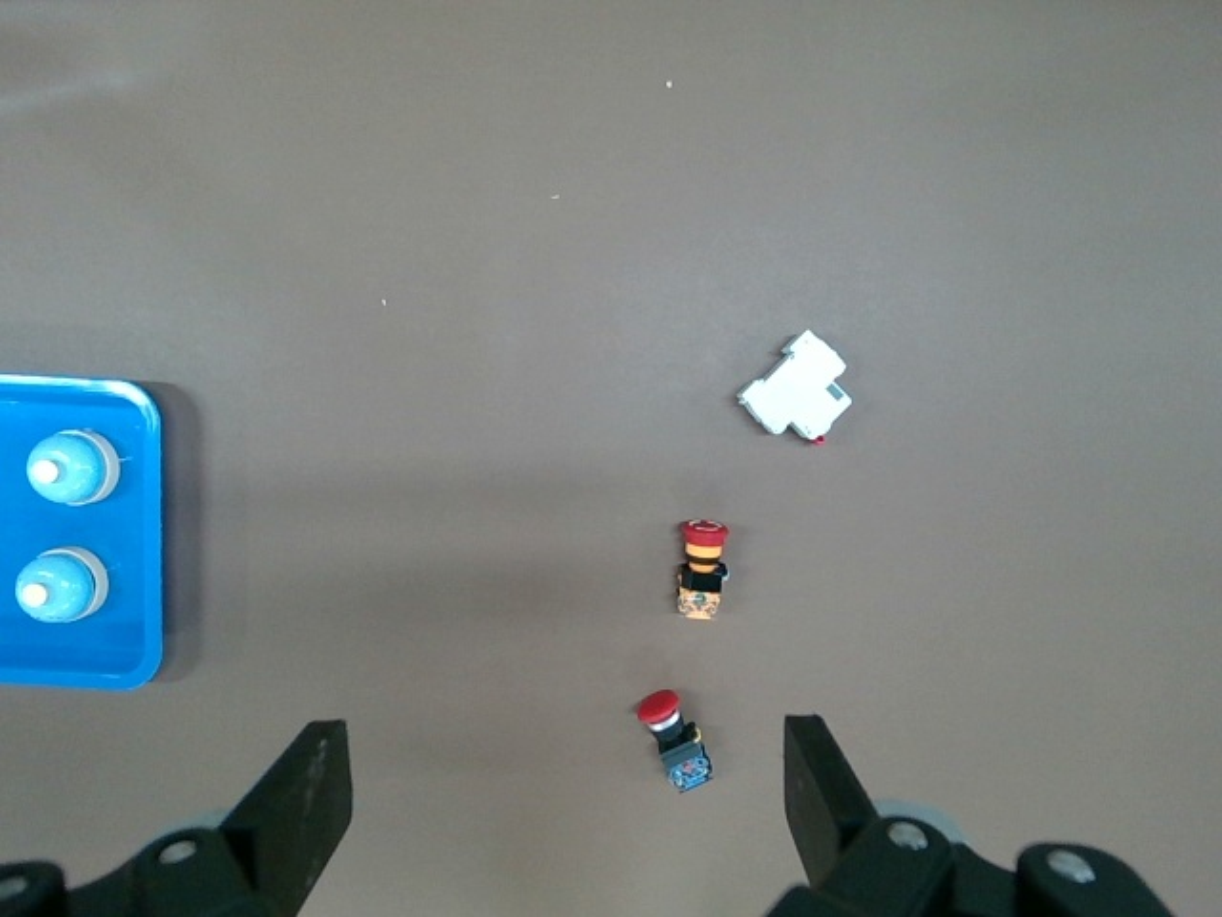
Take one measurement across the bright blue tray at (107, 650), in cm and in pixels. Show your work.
True span ~ 26.1 cm
Edge pixels: (81, 379), (81, 686)
Span in pixels = 686 - 379 = 307 px
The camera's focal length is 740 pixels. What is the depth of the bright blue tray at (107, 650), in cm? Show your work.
Distance from the camera = focal length * true span / span in pixels = 740 * 26.1 / 307 = 62.9 cm
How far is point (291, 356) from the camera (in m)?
0.62
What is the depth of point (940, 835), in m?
0.10
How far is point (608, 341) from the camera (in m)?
0.61
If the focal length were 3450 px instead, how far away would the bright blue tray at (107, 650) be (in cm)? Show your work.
Distance from the camera = focal length * true span / span in pixels = 3450 * 26.1 / 307 = 293.3 cm
